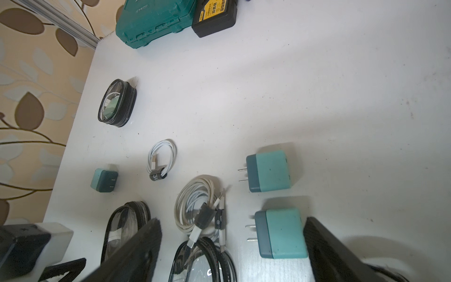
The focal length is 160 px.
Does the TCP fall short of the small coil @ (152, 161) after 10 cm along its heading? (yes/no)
yes
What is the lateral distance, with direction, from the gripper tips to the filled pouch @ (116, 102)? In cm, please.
Close to 26.5 cm to the left.
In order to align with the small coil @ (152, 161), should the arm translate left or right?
Left.
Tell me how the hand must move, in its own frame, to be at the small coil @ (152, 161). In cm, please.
It's 15.1 cm to the left, 8.5 cm down and 18.9 cm forward in the gripper's frame.
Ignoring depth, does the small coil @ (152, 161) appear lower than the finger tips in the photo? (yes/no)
No.
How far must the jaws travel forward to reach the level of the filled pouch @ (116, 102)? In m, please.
Roughly 0.299 m.
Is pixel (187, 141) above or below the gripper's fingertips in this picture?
Pixel (187, 141) appears above the gripper's fingertips in the picture.
